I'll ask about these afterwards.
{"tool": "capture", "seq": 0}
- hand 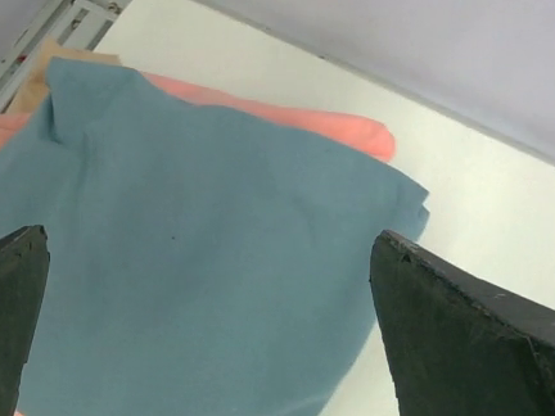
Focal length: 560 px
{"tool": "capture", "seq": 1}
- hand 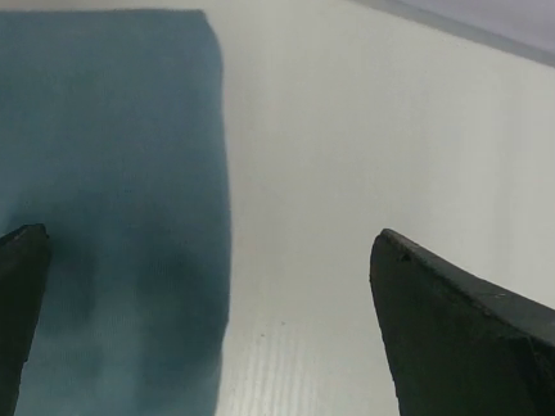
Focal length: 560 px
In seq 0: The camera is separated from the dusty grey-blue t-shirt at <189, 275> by 13.4 inches.
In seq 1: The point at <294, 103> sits 13.1 inches from the camera.
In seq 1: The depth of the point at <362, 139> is 13.8 inches.
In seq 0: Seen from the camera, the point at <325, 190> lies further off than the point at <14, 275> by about 9.3 inches.
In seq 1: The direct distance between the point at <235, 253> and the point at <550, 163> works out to 9.2 inches.
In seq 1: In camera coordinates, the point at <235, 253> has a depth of 12.3 inches.
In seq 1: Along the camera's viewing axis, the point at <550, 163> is 15.9 inches out.
